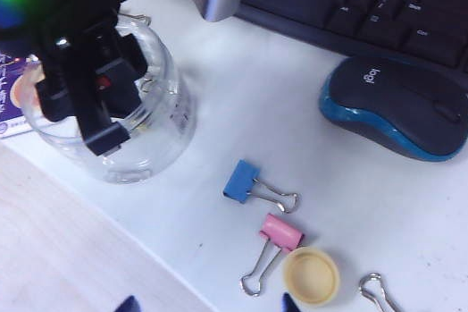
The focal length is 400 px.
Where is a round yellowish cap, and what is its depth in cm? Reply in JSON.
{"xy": [312, 277], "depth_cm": 24.1}
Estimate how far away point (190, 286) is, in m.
0.255
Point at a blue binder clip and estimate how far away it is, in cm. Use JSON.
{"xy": [244, 178], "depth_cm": 27.3}
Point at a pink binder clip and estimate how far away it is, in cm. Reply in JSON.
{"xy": [276, 231], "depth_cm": 25.2}
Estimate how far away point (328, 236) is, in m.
0.254
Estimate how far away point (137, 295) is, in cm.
31.5
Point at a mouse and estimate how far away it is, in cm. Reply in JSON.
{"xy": [403, 106], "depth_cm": 25.0}
